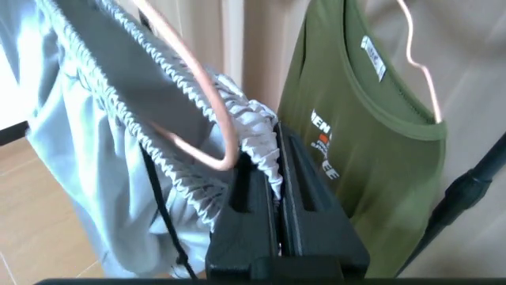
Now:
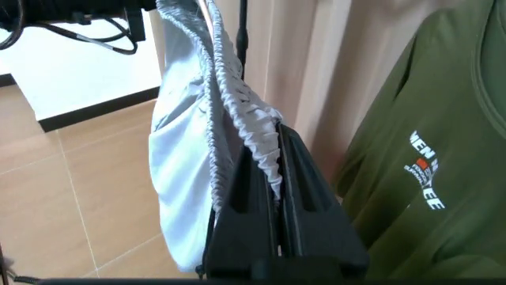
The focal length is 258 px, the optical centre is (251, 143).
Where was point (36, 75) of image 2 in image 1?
out of view
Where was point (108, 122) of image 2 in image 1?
[23, 147]
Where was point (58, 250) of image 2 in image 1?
out of view
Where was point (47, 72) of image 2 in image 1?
out of view
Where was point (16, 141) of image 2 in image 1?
out of view
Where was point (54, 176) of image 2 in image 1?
out of view
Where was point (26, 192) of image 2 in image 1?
out of view
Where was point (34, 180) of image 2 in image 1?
out of view
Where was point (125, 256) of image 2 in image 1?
out of view
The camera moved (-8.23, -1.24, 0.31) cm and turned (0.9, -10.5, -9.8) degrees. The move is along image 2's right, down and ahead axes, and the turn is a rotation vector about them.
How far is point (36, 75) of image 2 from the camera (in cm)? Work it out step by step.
Match in image 1: out of view, so can't triangulate
Estimated depth ≈ 156.6 cm
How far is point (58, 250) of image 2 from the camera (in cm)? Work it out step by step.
Match in image 1: out of view, so can't triangulate
Estimated depth ≈ 106.9 cm
